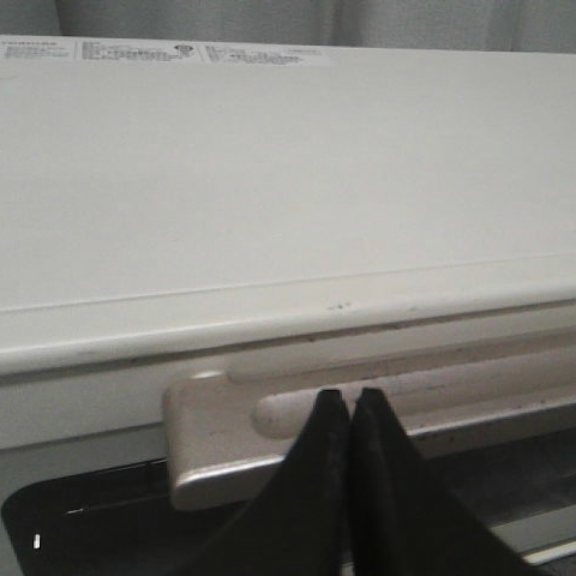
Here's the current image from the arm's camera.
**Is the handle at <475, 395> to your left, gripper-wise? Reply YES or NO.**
NO

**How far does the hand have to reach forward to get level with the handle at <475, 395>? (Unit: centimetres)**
Roughly 2.7 cm.

